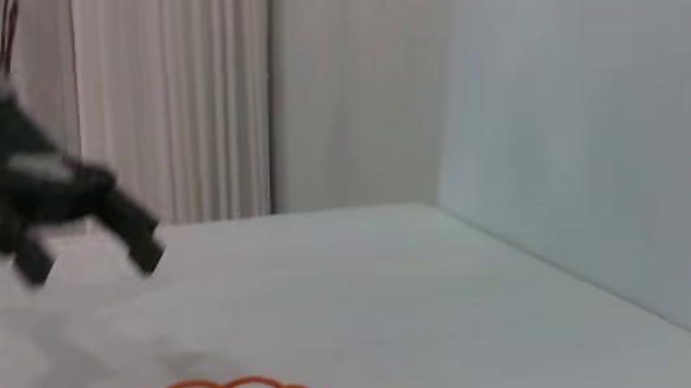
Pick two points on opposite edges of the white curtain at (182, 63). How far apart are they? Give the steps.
True size ~ 37.5 cm
Edges: (77, 65), (266, 63)
Size in pixels = sqrt((266 - 77)**2 + (65 - 63)**2) = 189 px
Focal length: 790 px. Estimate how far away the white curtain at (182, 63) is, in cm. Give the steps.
Distance = focal length * true size / size in pixels = 790 * 37.5 / 189 = 156.7 cm
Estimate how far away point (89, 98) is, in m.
1.62
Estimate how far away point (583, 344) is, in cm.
57.3
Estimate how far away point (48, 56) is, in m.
1.69
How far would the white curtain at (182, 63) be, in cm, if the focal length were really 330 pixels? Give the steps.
Distance = focal length * true size / size in pixels = 330 * 37.5 / 189 = 65.5 cm
